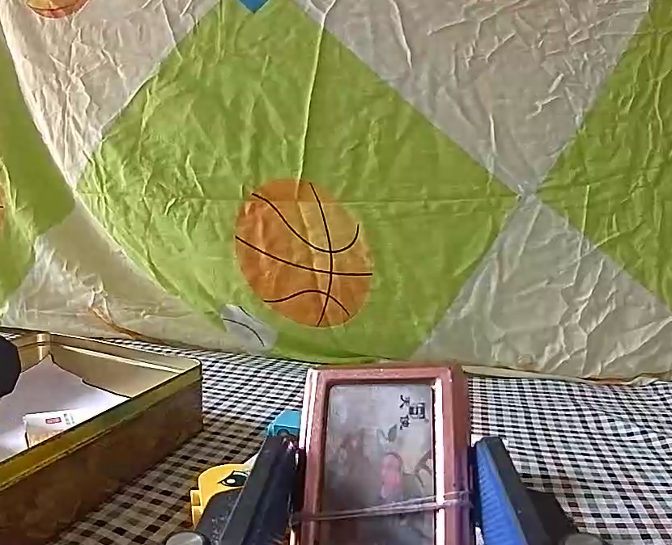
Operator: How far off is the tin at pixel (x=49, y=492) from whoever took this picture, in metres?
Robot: 0.202
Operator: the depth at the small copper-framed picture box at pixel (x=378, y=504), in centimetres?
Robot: 10.3
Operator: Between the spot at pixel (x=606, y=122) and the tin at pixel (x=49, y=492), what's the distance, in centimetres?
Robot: 60.4
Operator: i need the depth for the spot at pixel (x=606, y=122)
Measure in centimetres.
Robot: 48.9
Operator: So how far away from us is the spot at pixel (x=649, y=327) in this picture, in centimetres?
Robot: 49.3
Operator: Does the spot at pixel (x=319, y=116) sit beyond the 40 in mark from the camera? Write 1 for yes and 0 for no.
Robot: 0
